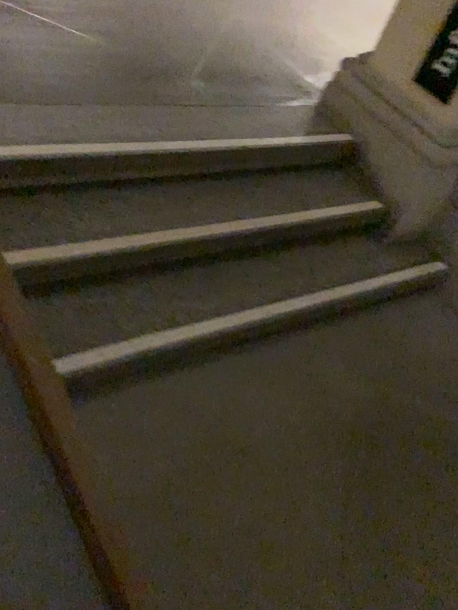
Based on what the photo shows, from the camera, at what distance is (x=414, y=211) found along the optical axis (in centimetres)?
266

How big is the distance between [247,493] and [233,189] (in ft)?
4.00

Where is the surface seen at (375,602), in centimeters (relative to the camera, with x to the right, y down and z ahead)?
(40, 81, 162)

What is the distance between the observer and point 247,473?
178 cm

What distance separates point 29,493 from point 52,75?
1.72 metres

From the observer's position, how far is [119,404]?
1.82m

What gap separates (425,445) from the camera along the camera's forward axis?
210cm

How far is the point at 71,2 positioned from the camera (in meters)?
2.89

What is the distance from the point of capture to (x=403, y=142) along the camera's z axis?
102 inches

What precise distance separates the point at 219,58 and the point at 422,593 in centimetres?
254

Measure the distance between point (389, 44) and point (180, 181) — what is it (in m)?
1.19

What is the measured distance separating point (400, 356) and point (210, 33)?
206cm

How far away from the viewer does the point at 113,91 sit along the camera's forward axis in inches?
93.5

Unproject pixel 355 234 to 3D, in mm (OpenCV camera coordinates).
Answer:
(573, -319, 2664)

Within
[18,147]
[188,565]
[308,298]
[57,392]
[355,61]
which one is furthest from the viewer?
[355,61]

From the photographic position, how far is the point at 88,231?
1.91 metres

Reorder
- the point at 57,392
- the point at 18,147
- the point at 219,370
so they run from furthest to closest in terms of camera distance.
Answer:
the point at 219,370, the point at 18,147, the point at 57,392

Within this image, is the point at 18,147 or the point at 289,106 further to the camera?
the point at 289,106

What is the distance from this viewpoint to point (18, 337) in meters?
1.36

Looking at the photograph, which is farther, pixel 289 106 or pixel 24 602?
pixel 289 106

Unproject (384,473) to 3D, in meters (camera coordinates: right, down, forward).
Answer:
(0.51, 0.55, 1.95)

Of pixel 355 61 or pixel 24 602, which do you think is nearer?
pixel 24 602

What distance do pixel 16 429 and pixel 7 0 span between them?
223 centimetres
